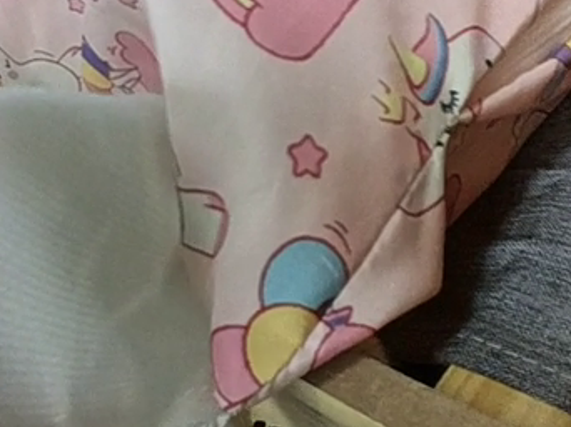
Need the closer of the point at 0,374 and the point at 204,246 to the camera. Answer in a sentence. When the point at 0,374 and the point at 204,246 are compared by distance to the camera, the closer is the point at 0,374.
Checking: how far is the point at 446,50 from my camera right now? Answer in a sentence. The point at 446,50 appears at a camera distance of 9.8 centimeters.
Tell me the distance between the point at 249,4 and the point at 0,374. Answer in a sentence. In the real scene, the point at 249,4 and the point at 0,374 are separated by 6.7 centimeters, point to point.
